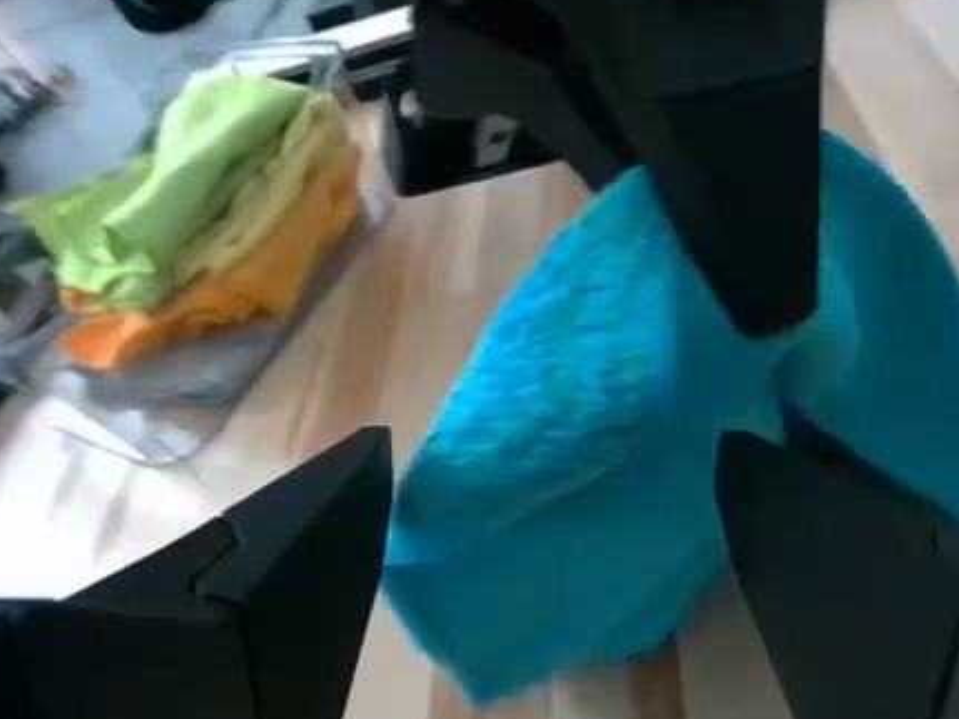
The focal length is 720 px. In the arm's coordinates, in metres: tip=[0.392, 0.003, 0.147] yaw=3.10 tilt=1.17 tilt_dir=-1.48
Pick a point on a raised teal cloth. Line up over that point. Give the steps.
Raised teal cloth: pixel (590, 446)
Spot straight below the gripper: (569, 466)
Offset right in the picture ≈ 0.005 m
Offset up in the picture ≈ -0.009 m (measured parallel to the ground, though from here the point appears above the landing spot)
Picture right, in the arm's axes = (cos(yaw), sin(yaw)) = (cos(3.10), sin(3.10)) = (-0.999, 0.042)
Picture up, in the arm's axes = (-sin(yaw), cos(yaw)) = (-0.042, -0.999)
Move = offset right × picture right + offset up × picture up = 0.005 × (-0.999, 0.042) + (-0.009) × (-0.042, -0.999) = (-0.005, 0.009) m
Target = tip + move = (0.392, 0.003) + (-0.005, 0.009) = (0.387, 0.012) m
Length of the move = √((-0.005)² + 0.009²) = 0.010 m
Already lined up (within 0.02 m)? 0.010 < 0.02, so yes
